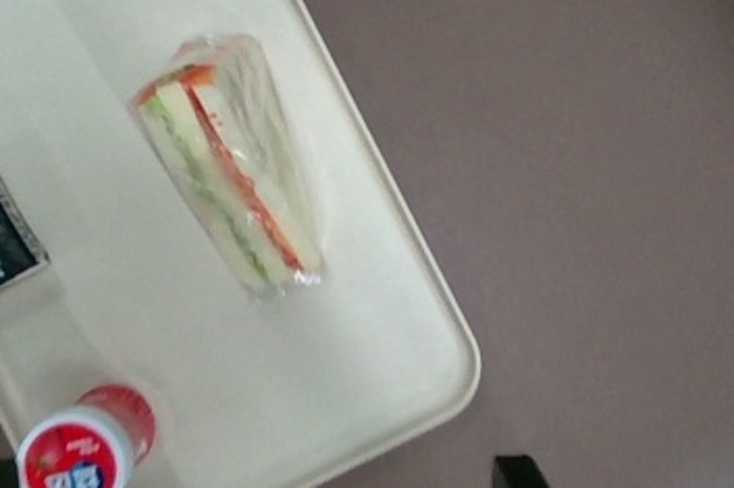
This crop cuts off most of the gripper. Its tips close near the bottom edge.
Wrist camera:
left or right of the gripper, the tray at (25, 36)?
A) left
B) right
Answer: A) left
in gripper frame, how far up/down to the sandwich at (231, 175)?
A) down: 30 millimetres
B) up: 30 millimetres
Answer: B) up: 30 millimetres
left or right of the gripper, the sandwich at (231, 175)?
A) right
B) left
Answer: B) left
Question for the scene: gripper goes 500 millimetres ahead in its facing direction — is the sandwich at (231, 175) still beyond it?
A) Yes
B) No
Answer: B) No
